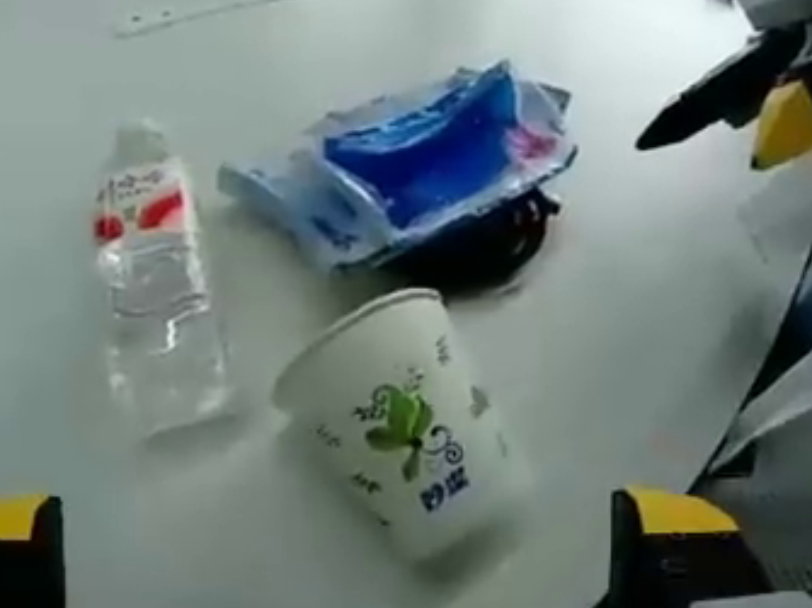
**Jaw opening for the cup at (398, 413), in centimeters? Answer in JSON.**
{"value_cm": 5.9}

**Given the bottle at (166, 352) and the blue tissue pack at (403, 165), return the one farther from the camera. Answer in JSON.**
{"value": "blue tissue pack"}

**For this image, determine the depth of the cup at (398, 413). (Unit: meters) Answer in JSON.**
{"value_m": 0.158}

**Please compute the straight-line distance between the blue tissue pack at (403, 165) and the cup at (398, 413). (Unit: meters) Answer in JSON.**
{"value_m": 0.134}

